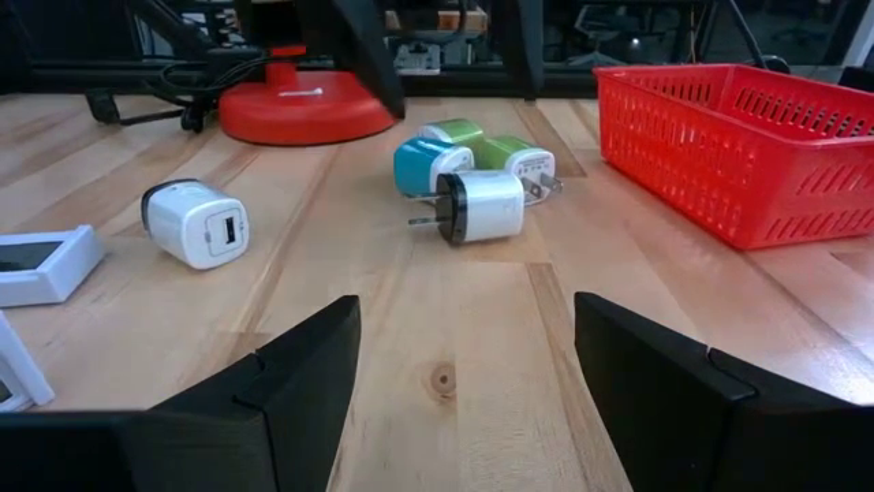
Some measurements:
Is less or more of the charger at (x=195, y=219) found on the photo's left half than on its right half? More.
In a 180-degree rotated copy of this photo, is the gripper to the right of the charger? No.
